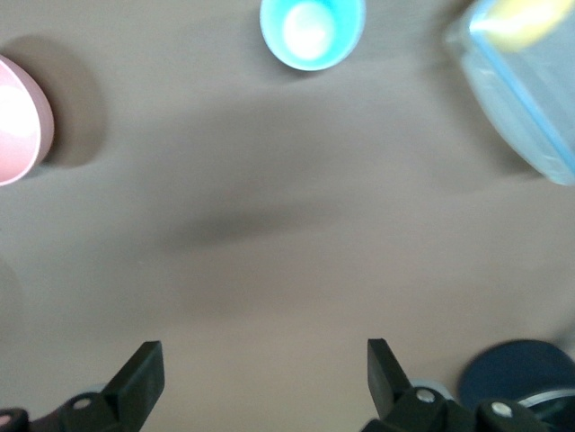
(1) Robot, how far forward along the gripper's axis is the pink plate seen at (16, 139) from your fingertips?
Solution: The pink plate seen at (16, 139) is 23.1 centimeters ahead.
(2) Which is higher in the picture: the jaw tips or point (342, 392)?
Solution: In the picture, the jaw tips appear higher than point (342, 392).
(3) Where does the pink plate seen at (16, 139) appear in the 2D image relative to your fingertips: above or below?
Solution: In the 2D image, the pink plate seen at (16, 139) is above the fingertips.
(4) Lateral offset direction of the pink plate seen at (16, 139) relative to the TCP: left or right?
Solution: Looks like left.
